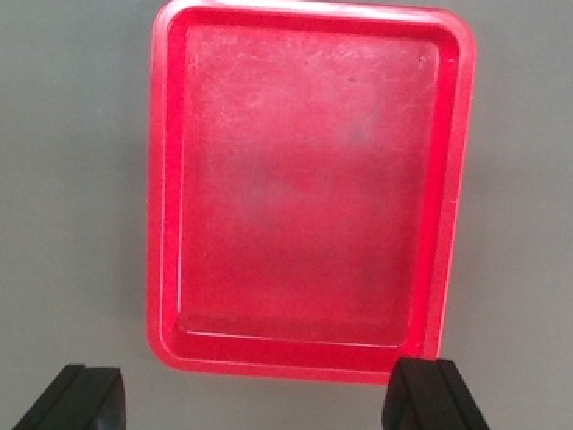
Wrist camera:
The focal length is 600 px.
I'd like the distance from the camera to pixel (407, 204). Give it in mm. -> 538 mm
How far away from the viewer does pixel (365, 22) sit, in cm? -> 48.7 cm
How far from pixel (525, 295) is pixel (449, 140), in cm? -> 17.2 cm
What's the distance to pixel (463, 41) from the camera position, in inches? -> 18.7 in
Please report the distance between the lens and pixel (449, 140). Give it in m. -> 0.498 m
